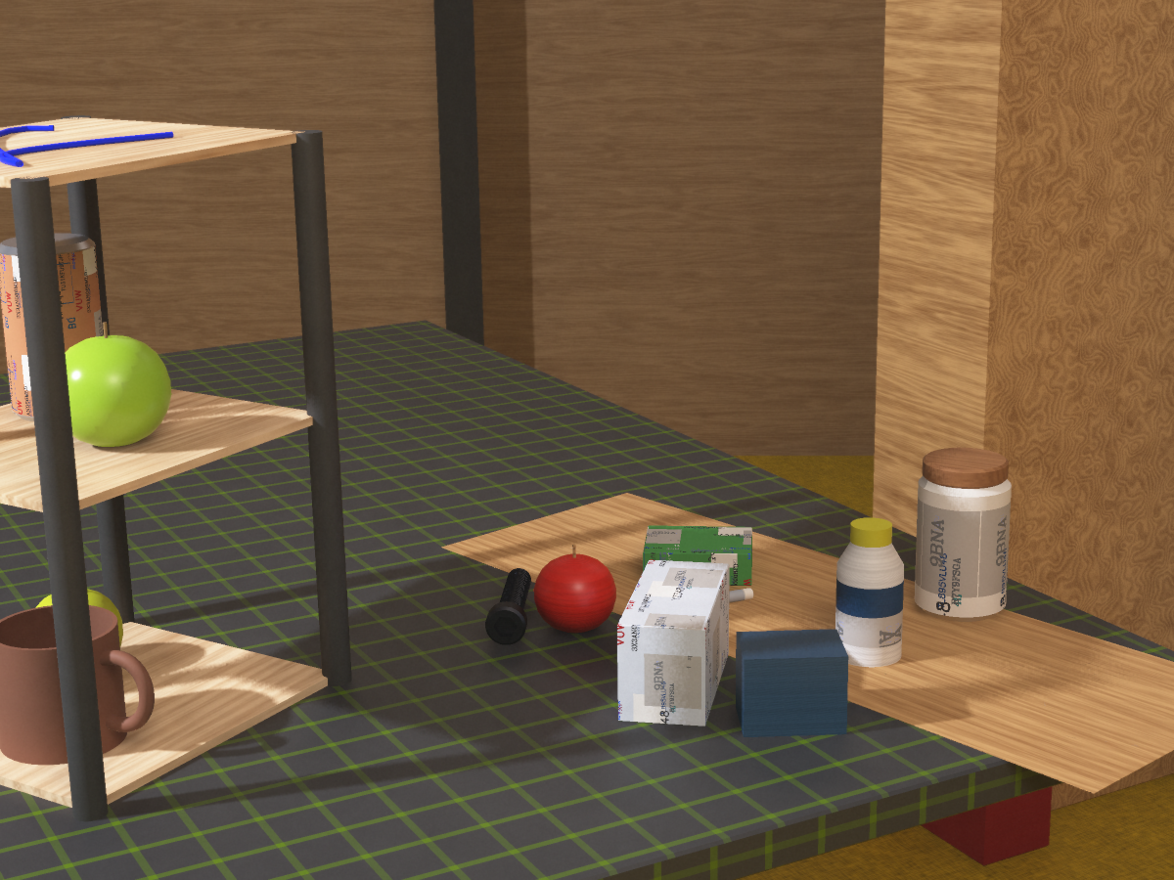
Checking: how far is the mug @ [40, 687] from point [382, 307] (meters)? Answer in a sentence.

From the mug @ [40, 687] to point [382, 307] it is 3.53 meters.

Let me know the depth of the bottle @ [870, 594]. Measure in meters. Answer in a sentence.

The bottle @ [870, 594] has a depth from the camera of 1.39 meters.

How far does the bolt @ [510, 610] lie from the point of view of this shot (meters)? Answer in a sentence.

Along the camera's viewing axis, the bolt @ [510, 610] is 1.45 meters out.

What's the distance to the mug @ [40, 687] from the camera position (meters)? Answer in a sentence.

Measured from the camera, the mug @ [40, 687] is 1.24 meters away.

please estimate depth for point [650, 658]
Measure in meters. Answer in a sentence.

The estimated depth of point [650, 658] from the camera is 1.30 meters.

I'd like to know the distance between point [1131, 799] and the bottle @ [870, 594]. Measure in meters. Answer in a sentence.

In the real scene, point [1131, 799] and the bottle @ [870, 594] are separated by 1.74 meters, point to point.

